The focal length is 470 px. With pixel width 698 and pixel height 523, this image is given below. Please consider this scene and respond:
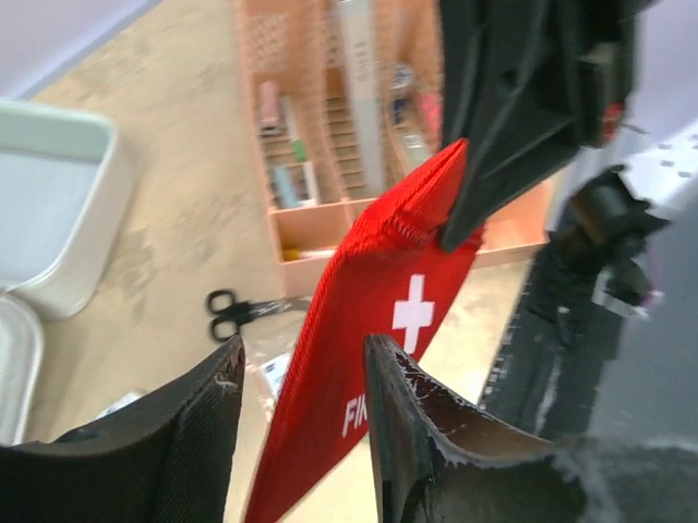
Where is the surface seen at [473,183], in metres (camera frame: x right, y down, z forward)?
(0.055, -0.034, 0.208)

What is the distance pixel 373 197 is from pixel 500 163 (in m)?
0.323

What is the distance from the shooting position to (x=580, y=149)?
21.9 cm

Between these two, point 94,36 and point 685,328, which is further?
point 94,36

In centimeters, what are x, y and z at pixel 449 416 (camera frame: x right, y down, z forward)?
(1.8, 2.8, 8.4)

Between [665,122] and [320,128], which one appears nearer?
[320,128]

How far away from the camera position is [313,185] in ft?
1.897

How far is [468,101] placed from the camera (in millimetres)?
199

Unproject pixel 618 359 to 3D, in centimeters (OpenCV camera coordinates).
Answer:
(31.2, 11.3, 54.4)

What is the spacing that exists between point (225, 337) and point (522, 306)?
1.146 ft

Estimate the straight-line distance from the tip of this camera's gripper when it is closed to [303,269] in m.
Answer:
0.337

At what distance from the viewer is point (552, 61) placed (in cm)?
18.7

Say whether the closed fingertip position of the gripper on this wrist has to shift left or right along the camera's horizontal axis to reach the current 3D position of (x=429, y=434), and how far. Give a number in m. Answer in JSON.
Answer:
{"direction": "right", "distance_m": 0.024}

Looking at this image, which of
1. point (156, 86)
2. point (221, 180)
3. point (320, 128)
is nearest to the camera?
point (320, 128)

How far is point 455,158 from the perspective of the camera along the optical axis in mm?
196

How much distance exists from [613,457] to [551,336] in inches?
22.22

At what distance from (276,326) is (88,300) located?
0.208 meters

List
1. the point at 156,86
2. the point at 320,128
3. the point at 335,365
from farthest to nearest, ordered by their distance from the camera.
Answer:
the point at 156,86
the point at 320,128
the point at 335,365

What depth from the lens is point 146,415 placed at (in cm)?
8.2

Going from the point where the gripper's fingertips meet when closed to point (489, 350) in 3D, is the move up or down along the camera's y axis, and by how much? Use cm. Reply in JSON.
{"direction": "down", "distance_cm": 7.5}

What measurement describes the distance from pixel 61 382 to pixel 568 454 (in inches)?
21.07

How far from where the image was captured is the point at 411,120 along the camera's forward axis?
66.8 centimetres

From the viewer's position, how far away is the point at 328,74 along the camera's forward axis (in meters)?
0.637

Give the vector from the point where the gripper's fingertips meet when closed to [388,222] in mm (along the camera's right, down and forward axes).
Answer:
(25, -40, 15)

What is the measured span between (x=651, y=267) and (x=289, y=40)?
0.554 metres

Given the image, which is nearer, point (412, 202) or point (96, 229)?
point (412, 202)

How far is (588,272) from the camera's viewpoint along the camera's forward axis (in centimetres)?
57.5
